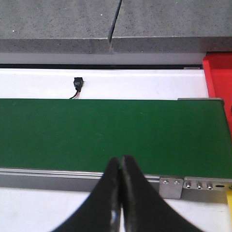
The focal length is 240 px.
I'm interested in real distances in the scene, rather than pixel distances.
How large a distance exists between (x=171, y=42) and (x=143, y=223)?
1.676ft

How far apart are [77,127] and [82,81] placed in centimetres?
20.1

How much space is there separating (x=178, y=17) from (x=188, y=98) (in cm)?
24.6

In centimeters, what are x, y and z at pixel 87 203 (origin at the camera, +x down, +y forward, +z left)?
(2.7, 7.6, 0.9)

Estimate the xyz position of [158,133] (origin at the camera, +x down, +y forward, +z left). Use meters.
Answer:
(0.028, 0.383, -0.069)

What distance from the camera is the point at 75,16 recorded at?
61.8 cm

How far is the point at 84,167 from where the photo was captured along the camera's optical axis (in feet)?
1.176

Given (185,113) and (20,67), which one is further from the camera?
(20,67)

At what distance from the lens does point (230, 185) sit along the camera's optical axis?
325mm

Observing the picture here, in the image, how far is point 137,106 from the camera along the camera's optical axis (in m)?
0.424

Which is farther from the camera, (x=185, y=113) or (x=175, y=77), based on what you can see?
(x=175, y=77)

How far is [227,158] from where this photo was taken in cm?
34.3

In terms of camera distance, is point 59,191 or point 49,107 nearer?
point 59,191

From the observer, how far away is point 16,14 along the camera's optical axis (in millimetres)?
655

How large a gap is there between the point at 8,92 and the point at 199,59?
471 mm

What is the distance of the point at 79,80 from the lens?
577mm

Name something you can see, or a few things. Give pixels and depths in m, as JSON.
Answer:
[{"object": "red plastic tray", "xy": [222, 82], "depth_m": 0.538}]

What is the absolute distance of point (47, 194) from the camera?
0.414 meters
